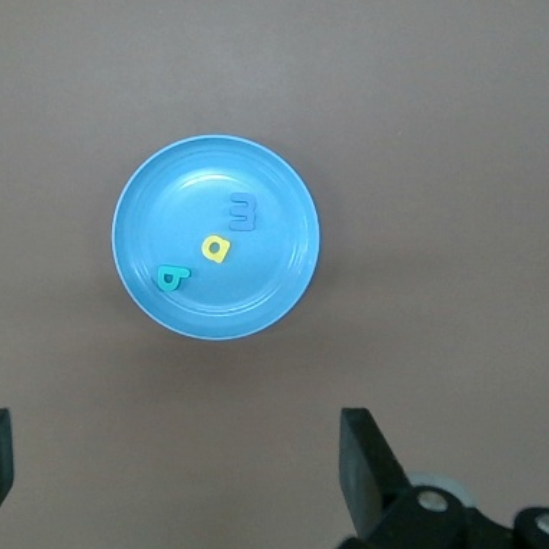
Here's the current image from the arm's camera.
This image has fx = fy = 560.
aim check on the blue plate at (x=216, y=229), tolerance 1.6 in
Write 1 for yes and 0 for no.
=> 1
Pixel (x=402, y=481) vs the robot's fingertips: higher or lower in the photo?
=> lower
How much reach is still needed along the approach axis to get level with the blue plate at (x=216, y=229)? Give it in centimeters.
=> approximately 38.5 cm
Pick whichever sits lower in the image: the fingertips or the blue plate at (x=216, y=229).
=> the fingertips
